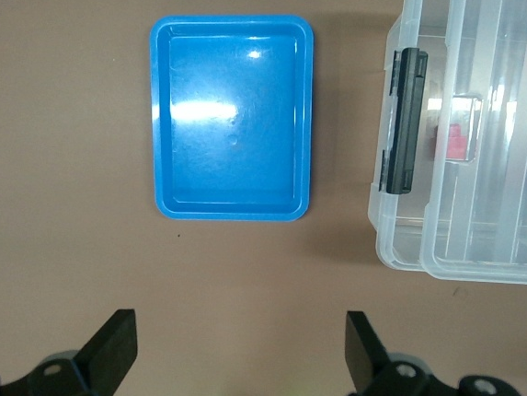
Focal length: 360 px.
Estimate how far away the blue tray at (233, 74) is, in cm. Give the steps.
Real span ≈ 32.9 cm
Opposite edges: (231, 16), (231, 218)
Apparent span = 218 - 16 = 202 px
Depth = focal length × real span / apparent span = 360 × 32.9 / 202 = 58.6 cm
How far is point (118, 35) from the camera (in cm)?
60.0
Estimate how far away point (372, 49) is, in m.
0.589
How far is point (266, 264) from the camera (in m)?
0.654
